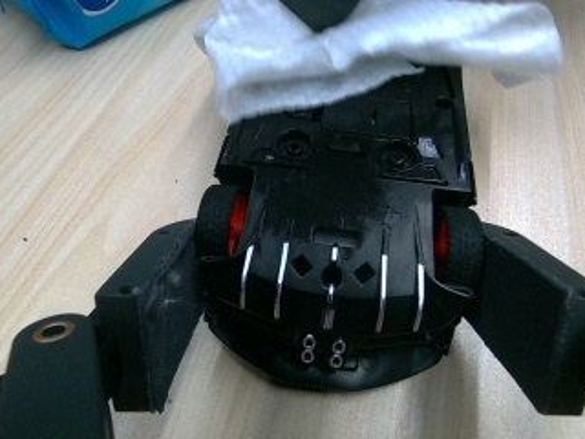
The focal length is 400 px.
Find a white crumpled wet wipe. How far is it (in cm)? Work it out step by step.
Position in the image: (384, 46)
Endpoints: (214, 63), (553, 19)
Size in the image = √((553 - 214)² + (63 - 19)²) = 342 px
True size ≈ 8.5 cm
Distance from the camera = focal length · true size / size in the image = 400 · 8.5 / 342 = 9.9 cm
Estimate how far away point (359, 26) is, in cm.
10.2
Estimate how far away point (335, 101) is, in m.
0.102
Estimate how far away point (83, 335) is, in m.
0.058
